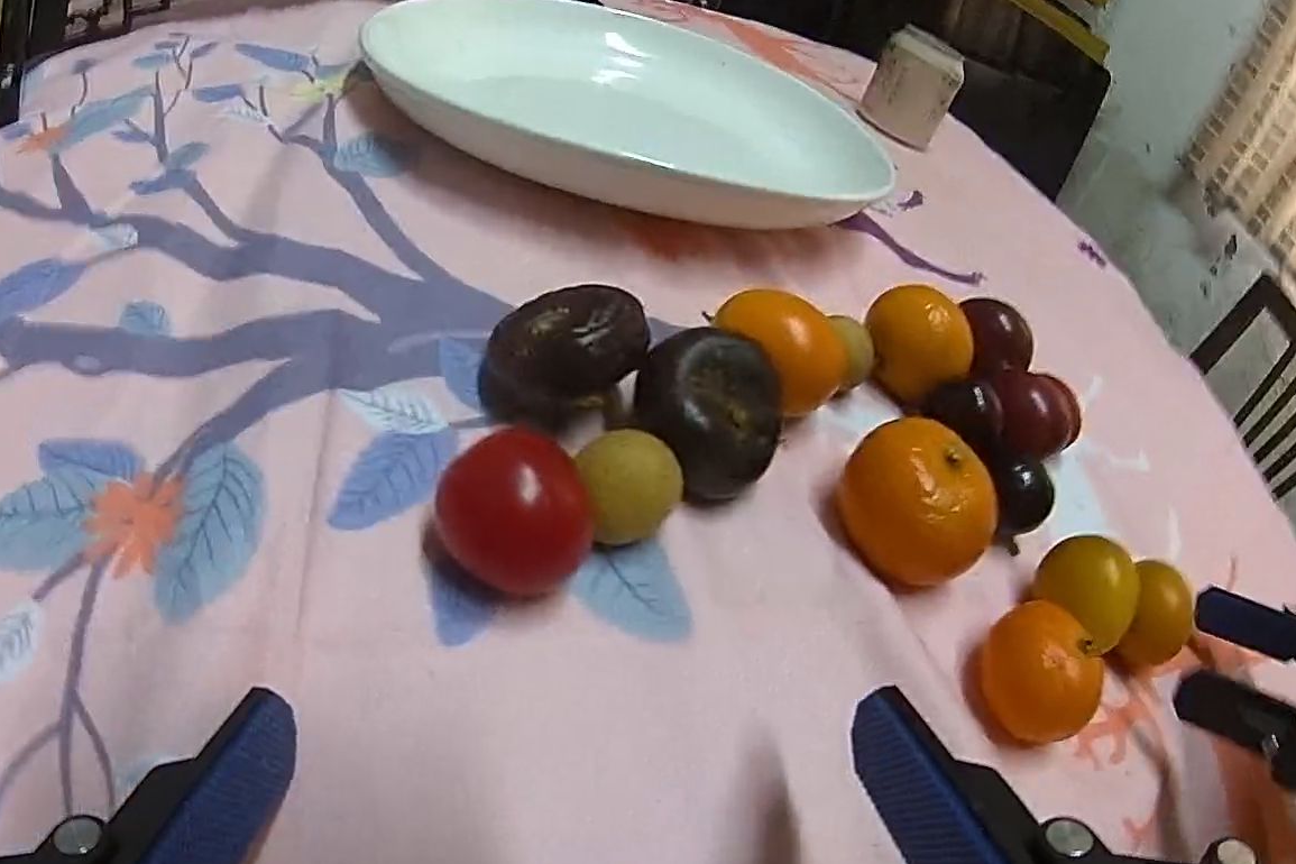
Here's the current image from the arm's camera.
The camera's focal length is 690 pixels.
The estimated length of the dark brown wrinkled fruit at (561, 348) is 0.05 m.
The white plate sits 0.30 m from the camera.
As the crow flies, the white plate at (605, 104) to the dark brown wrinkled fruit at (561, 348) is 0.22 m.
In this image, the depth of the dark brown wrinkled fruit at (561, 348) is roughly 0.16 m.
